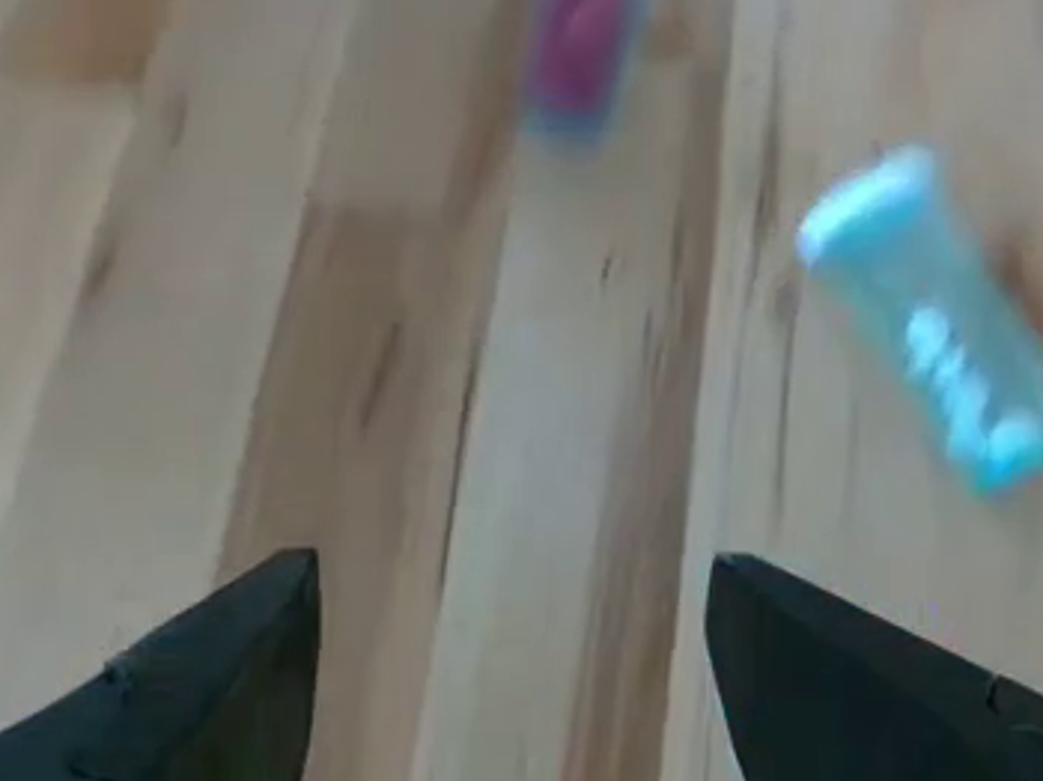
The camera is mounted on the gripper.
1. What is the longest dimension of the bottle at [886, 245]?
Probably 6.7 cm.
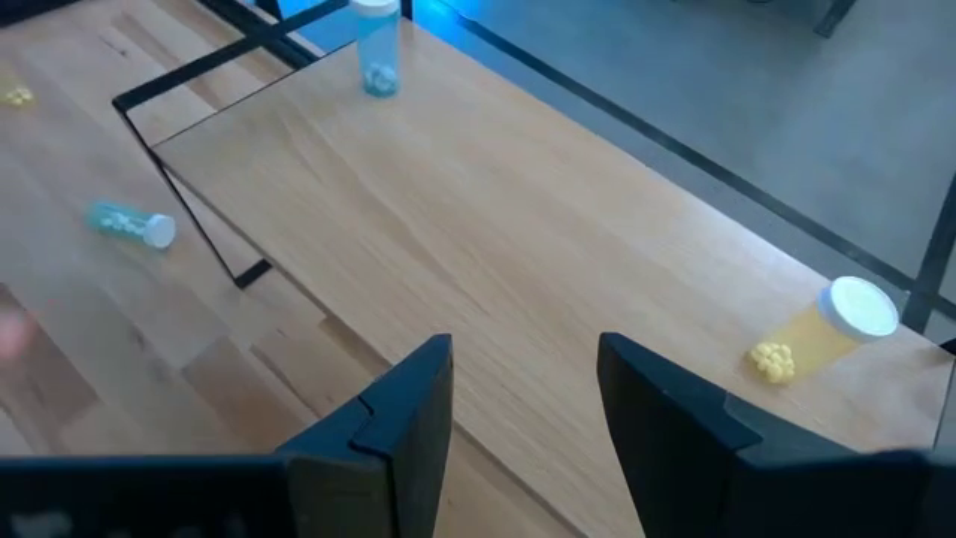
2. What is the longest dimension of the yellow medicine bottle at [852, 316]?
Probably 6.3 cm.
